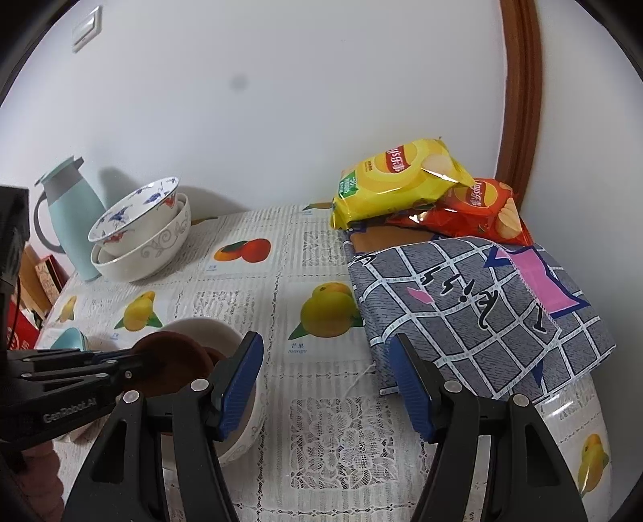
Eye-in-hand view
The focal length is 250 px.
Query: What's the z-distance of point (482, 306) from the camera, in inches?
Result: 7.6 in.
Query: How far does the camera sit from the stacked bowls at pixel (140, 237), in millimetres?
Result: 263 mm.
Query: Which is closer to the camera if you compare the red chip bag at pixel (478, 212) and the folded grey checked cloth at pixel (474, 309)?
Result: The folded grey checked cloth.
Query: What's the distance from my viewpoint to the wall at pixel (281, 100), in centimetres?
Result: 30.7 cm.
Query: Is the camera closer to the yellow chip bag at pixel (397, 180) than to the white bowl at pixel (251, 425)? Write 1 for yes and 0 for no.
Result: 0
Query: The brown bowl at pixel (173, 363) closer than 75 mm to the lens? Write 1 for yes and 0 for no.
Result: 0
